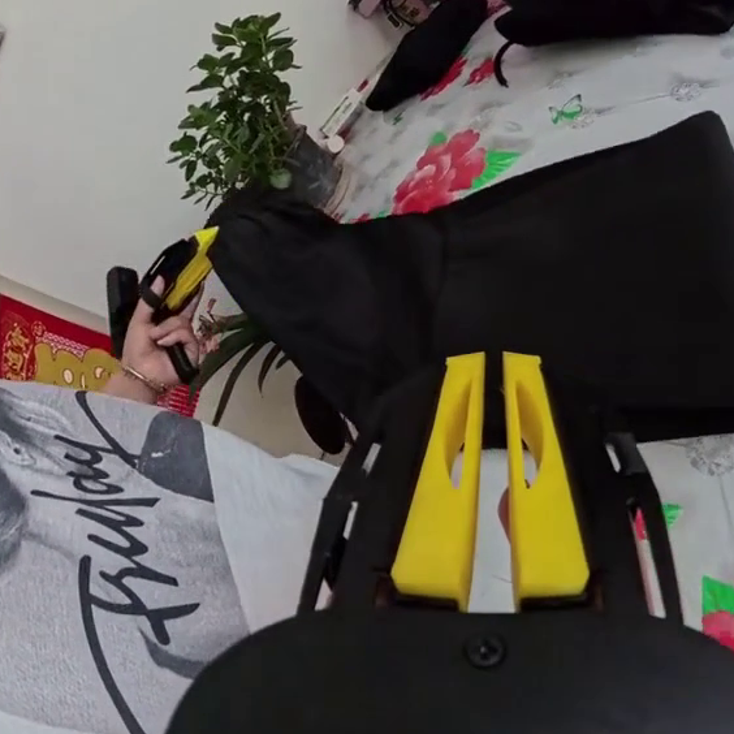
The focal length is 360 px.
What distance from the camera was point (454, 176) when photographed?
0.558 meters

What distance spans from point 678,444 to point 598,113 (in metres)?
0.429

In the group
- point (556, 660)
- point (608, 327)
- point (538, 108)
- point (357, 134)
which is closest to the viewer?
point (556, 660)

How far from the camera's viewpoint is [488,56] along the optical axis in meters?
0.632

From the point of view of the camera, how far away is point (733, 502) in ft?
0.499

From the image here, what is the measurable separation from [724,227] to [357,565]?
0.332 m

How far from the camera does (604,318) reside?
0.253 metres

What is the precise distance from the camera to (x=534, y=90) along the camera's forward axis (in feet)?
1.519

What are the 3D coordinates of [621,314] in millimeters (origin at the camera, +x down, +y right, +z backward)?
(-44, 200, -241)

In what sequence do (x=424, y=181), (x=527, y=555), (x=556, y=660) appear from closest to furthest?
(x=556, y=660), (x=527, y=555), (x=424, y=181)

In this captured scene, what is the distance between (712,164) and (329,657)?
1.321ft

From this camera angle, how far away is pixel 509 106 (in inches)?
19.82

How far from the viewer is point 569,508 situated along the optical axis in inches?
2.47

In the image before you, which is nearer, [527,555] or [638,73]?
[527,555]

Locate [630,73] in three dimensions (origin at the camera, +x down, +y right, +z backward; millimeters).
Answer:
(-415, 324, -312)

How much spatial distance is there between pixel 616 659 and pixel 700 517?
0.811 ft

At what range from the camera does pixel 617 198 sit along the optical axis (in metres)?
0.269

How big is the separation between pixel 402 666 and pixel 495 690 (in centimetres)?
1.4

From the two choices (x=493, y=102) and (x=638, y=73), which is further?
(x=493, y=102)

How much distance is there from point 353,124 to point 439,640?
1.523 meters

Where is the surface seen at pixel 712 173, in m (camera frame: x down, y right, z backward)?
(-0.176, 0.283, -0.191)

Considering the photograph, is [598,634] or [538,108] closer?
[598,634]

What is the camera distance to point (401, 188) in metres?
0.707
